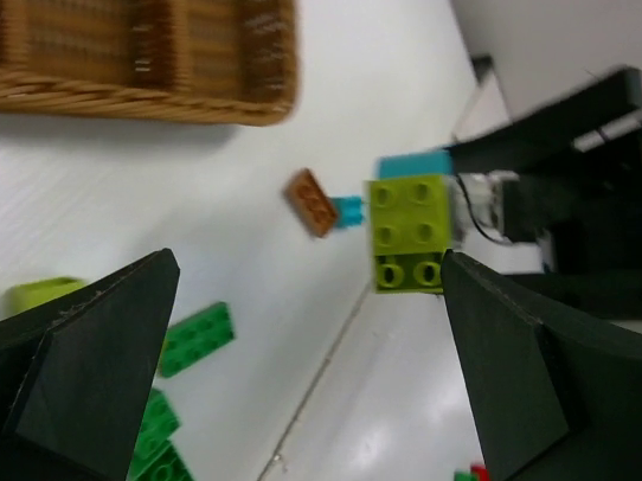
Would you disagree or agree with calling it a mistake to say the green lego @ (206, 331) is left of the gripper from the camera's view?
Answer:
Disagree.
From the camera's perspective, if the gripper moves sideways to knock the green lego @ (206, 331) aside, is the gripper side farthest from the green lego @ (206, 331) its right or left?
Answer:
Right.
